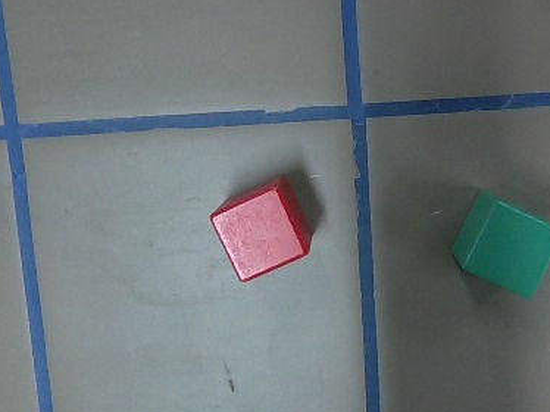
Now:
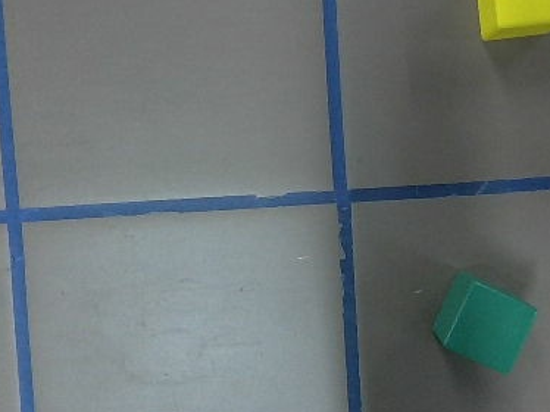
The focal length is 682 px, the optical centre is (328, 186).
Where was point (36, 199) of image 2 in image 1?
[34, 114]
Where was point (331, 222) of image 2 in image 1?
[345, 139]
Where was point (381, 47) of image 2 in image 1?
out of view
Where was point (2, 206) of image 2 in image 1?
[0, 122]
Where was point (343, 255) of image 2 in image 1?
[357, 173]
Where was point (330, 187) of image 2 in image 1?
[343, 101]
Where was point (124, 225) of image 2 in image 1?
[127, 142]
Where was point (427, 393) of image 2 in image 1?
[444, 317]
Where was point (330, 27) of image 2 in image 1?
out of view
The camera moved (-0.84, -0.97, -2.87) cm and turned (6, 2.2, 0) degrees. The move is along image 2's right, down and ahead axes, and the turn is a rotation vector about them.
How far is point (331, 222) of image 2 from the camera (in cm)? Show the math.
Match in image 1: (345, 139)
Lens distortion: small
With the camera's turn undone = (345, 139) rotated by (-6, -2.2, 0) degrees = (319, 211)
Parallax in x = 319 - 331 = -12 px
Pixels from centre = 319 - 328 = -9 px
Depth = (focal length · move right - pixels from centre · move ahead) / parallax = (682 · (-0.84) - (-9) · (-2.87)) / (-12) = (-572.88 - 25.83) / (-12) = -598.71 / (-12) = 49.9 cm
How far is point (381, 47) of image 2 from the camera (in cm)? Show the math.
Match in image 1: out of view, so can't triangulate
Depth ≈ 49.6 cm
